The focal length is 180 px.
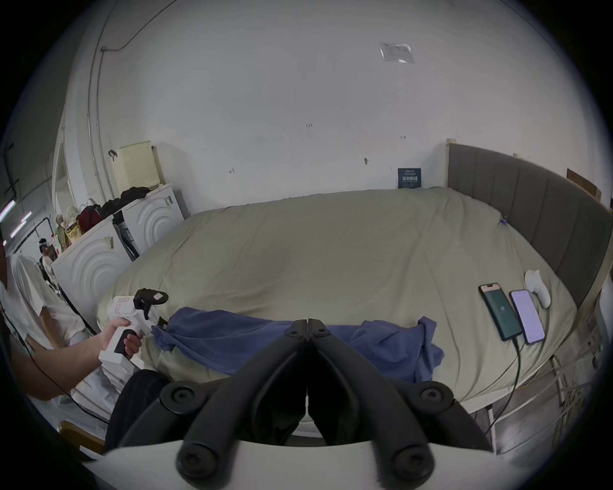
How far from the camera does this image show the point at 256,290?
18.38 inches

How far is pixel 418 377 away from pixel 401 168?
4.036ft

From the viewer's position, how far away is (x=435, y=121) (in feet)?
2.70

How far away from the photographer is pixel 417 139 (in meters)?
0.93

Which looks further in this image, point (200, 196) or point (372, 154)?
point (200, 196)

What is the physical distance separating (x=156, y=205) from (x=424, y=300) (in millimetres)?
1696

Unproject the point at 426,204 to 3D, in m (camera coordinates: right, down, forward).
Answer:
(0.575, -0.197, 0.735)

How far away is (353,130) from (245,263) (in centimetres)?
103.0

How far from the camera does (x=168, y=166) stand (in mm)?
1283

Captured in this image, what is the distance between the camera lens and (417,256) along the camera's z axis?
1.506 ft

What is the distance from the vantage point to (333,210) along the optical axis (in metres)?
0.86

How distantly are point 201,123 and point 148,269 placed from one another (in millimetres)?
1152

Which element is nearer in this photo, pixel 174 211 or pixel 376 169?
pixel 376 169

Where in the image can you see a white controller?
(536,287)

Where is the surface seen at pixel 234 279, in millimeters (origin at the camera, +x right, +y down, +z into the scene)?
(-220, 104, 519)

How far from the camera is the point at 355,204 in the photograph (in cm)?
89.3

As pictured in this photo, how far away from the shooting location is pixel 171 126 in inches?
42.32

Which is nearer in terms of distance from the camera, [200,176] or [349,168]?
[349,168]
